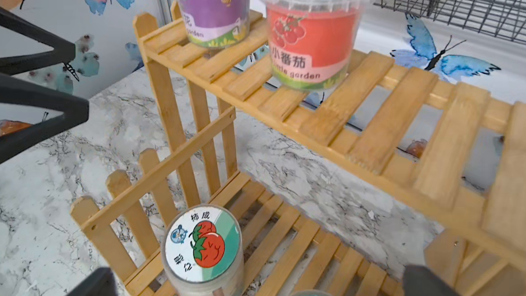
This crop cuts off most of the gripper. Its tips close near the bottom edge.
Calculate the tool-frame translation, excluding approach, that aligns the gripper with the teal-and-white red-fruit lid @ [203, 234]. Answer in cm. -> It's 5.3 centimeters left and 15.7 centimeters down in the gripper's frame.
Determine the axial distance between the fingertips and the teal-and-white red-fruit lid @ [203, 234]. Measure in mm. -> About 168 millimeters along the axis.
